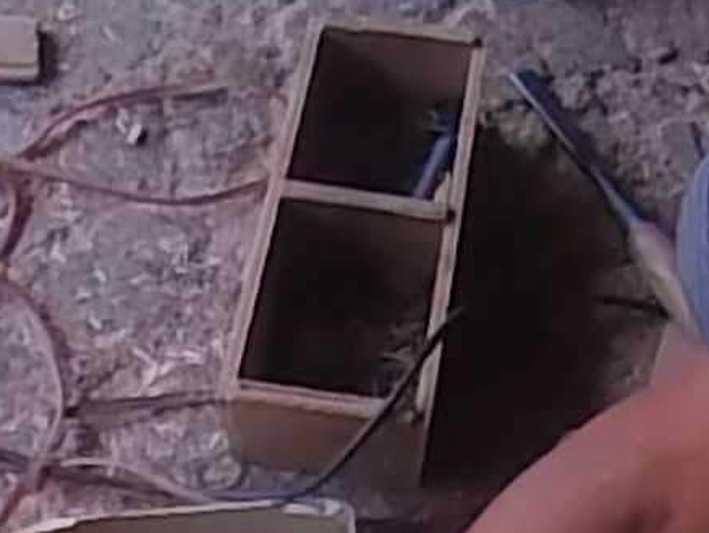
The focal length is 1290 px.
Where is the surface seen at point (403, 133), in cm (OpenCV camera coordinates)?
(3.7, -9.8, 94.7)

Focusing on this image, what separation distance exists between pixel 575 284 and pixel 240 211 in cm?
24.7

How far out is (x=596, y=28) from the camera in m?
1.04

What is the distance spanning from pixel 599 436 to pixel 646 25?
2.210 ft

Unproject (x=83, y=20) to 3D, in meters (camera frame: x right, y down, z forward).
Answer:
(-0.211, -0.192, 1.016)

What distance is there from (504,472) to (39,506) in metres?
0.29

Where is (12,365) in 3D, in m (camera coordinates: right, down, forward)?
(-0.227, 0.065, 0.876)

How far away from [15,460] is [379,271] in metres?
0.26

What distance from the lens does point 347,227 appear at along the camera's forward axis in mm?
827

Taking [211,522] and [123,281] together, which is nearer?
[211,522]

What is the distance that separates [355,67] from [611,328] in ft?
0.84

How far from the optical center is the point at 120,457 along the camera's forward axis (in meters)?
0.85

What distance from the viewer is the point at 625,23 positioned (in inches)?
41.19

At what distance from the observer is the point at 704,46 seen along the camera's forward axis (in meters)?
1.04

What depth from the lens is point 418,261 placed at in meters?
0.85

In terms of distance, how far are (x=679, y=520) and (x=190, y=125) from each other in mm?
634

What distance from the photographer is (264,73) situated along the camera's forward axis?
100.0 centimetres

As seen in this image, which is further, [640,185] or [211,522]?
[640,185]

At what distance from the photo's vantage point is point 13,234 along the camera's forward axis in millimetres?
922

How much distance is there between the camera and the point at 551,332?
89.7 cm
